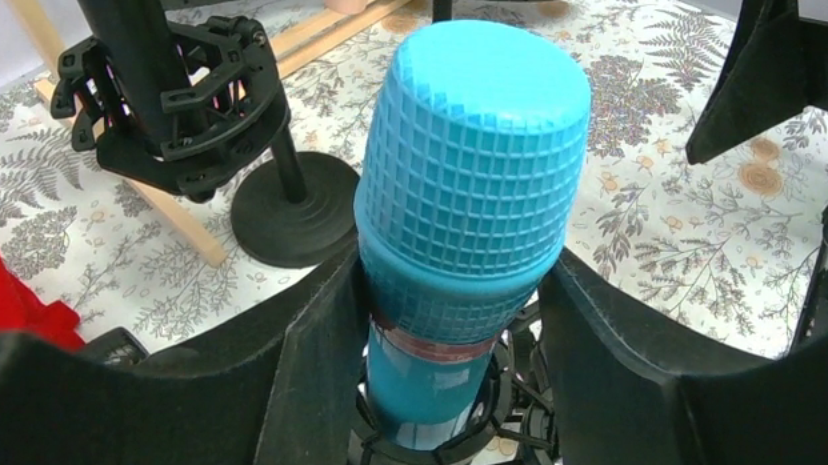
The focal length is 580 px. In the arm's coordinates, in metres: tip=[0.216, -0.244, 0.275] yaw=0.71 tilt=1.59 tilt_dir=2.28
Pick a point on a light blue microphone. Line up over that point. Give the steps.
Light blue microphone: at (484, 101)
Spot straight below the gripper: (457, 246)
Error right in the picture: about 0.002 m
Error up in the picture: about -0.020 m, after correcting for the viewing angle (in raw pixels, the point is above the landing spot)
Picture right, in the arm's axes = (cos(yaw), sin(yaw)) = (cos(0.71), sin(0.71)) = (0.758, 0.652)
Picture up, in the arm's axes = (-sin(yaw), cos(yaw)) = (-0.652, 0.758)
Move = error right * picture right + error up * picture up = 0.002 * (0.758, 0.652) + (-0.020) * (-0.652, 0.758) = (0.015, -0.014) m
Target = tip + move = (0.216, -0.244) + (0.015, -0.014) = (0.231, -0.258) m
Distance to move = sqrt(0.015^2 + (-0.014)^2) = 0.021 m
Lined up to begin with (within 0.02 m)? 0.021 >= 0.02, so no
